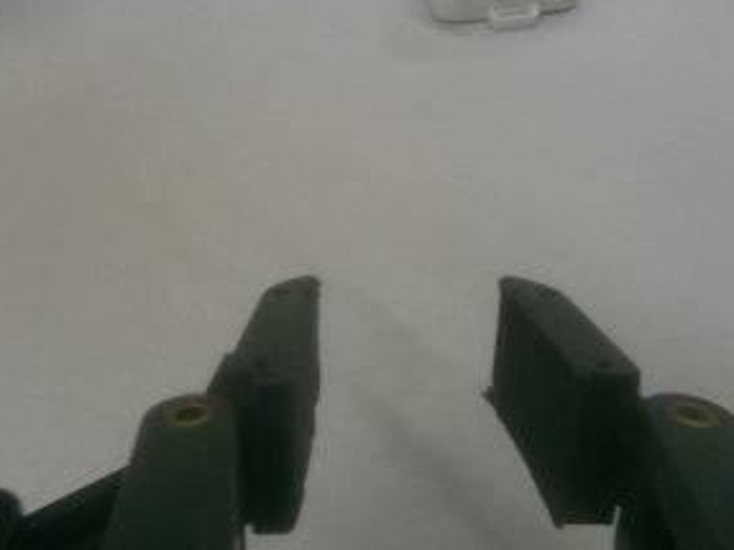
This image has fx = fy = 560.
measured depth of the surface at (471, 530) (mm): 127
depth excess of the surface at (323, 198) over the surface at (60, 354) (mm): 34
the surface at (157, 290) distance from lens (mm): 173
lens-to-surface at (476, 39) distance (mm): 252
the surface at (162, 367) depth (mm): 156
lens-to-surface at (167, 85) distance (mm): 242
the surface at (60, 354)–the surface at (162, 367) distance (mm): 32
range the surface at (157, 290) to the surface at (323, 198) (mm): 63
